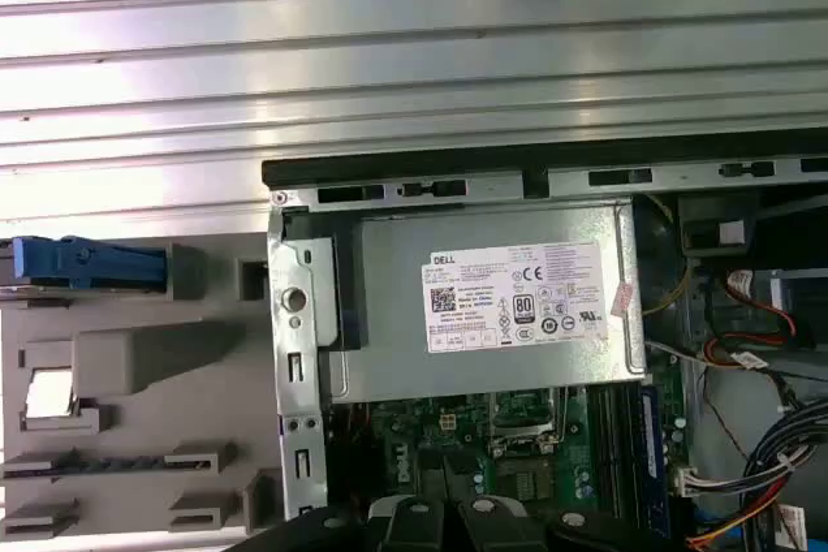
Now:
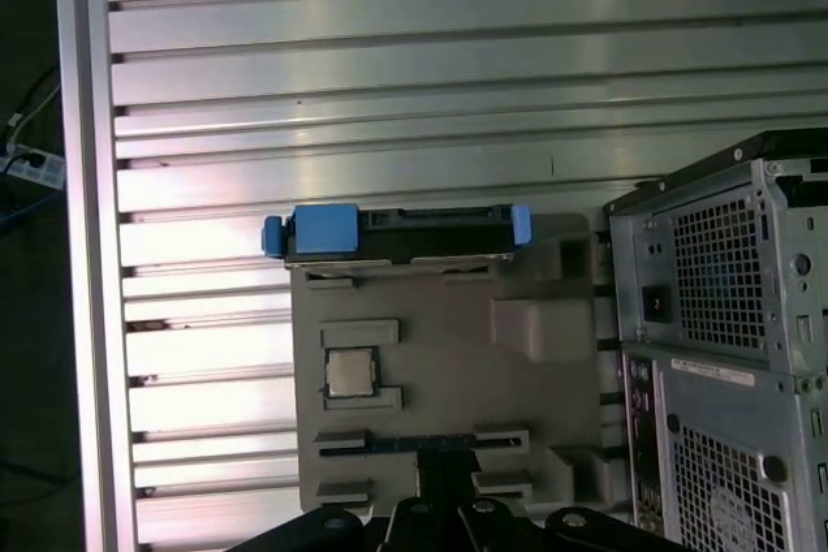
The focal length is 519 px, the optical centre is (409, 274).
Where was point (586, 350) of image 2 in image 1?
[124, 381]
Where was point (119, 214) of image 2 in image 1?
out of view
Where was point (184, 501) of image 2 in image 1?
out of view
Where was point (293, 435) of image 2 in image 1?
[2, 456]
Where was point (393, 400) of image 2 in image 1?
[93, 421]
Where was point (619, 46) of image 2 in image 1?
[346, 60]
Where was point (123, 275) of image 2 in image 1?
out of view
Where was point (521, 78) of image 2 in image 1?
[244, 95]
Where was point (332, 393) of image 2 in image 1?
[28, 414]
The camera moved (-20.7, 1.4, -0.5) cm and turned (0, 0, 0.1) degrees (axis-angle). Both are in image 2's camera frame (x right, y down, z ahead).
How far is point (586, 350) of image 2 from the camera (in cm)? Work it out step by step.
Match in image 1: (124, 381)
Lens distortion: small
Without the rotation = (124, 381) rotated by (0, 0, -0.1) degrees = (124, 381)
Disparity in x = 124 - 586 = -462 px
Pixels from centre = 124 - 409 = -285 px
Depth = (focal length × move right - pixels from centre × move ahead) / disparity = (519 × (-20.7) - (-285) × (-0.5)) / (-462) = (-10743.3 - 142.5) / (-462) = -10885.8 / (-462) = 23.6 cm
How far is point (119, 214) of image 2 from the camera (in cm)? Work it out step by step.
Match in image 1: out of view, so can't triangulate
Estimated depth ≈ 38.0 cm
